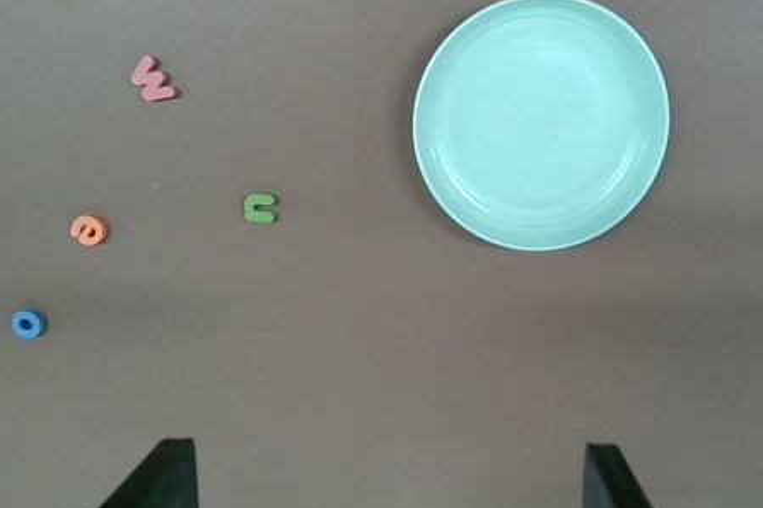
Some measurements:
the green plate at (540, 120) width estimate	20 centimetres
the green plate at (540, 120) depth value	53 centimetres
